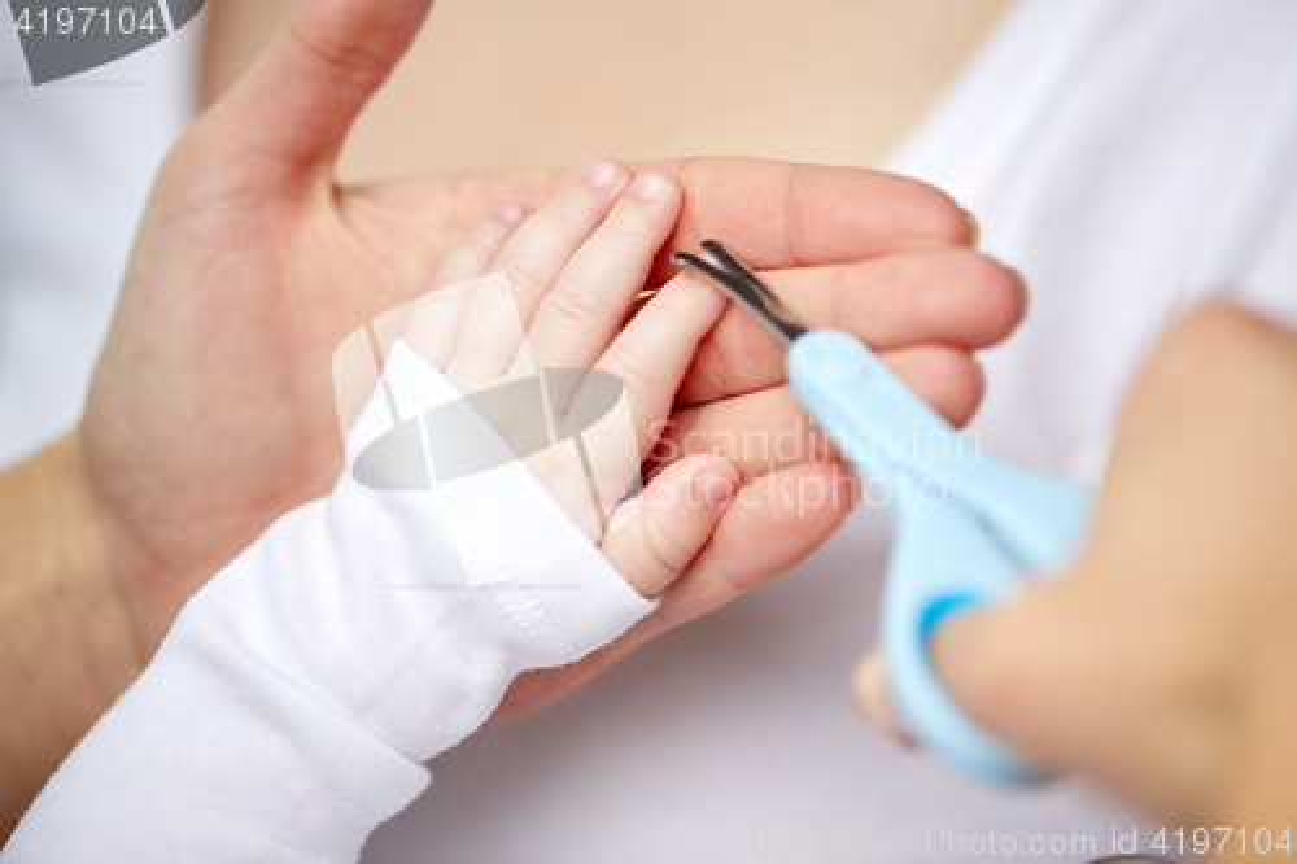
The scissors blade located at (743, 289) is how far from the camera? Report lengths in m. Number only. 0.196
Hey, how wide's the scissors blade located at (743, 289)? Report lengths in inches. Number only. 0.2
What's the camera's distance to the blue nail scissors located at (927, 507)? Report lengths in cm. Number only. 15.3
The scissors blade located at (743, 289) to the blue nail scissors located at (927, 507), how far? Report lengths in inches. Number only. 2.2
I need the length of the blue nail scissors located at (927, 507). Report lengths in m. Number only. 0.076
